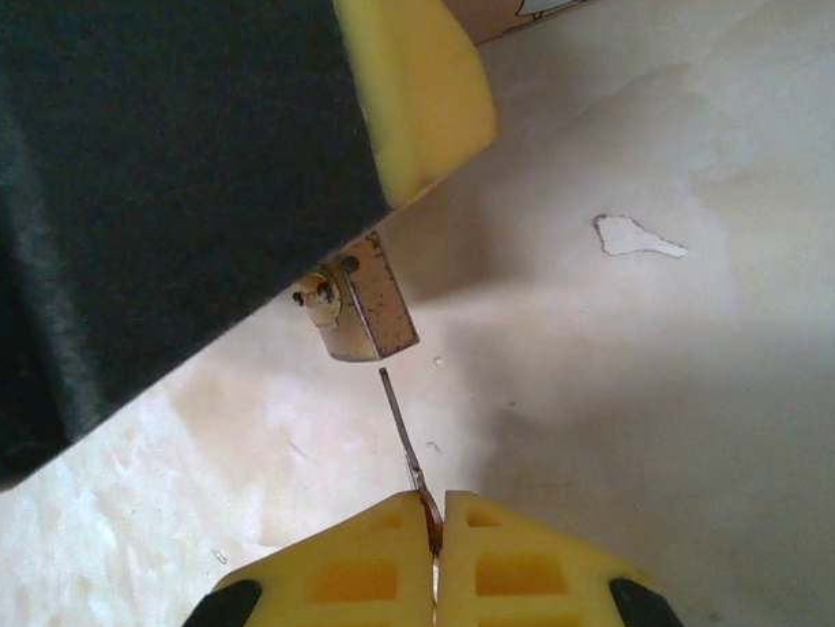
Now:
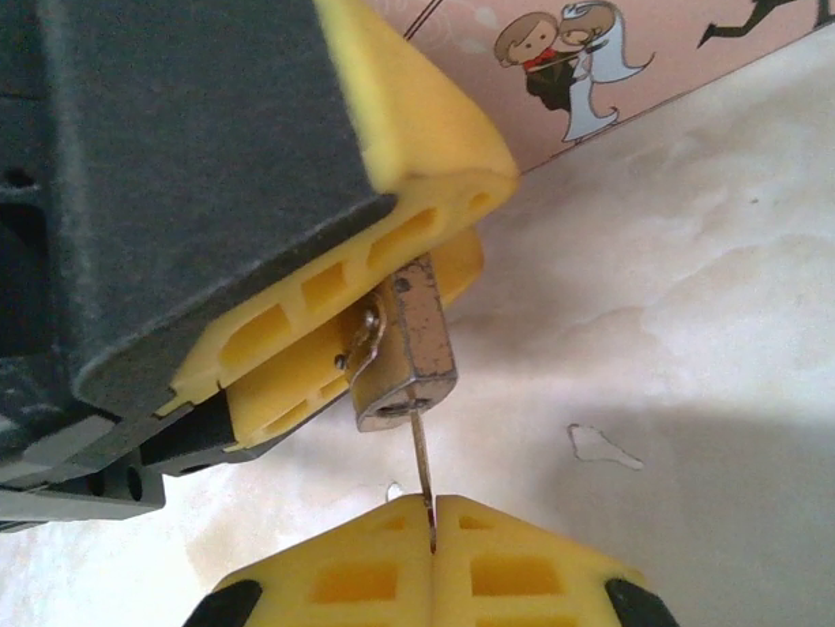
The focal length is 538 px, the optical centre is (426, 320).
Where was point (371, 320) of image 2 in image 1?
moved
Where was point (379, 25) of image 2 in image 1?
moved
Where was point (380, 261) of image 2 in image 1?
moved
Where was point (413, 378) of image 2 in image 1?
moved
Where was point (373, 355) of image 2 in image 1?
moved
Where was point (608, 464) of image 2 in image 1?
[643, 253]
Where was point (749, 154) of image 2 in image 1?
out of view
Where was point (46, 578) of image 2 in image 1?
hidden
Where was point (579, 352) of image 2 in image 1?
[606, 129]
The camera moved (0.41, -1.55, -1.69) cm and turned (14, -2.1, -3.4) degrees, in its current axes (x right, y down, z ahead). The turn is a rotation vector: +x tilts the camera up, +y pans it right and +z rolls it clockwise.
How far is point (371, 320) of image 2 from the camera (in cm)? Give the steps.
Match in image 1: it moved, so can't triangulate
Depth by eye ≈ 8.8 cm
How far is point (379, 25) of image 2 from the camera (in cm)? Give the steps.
Match in image 1: it moved, so can't triangulate
Depth by eye ≈ 7.5 cm
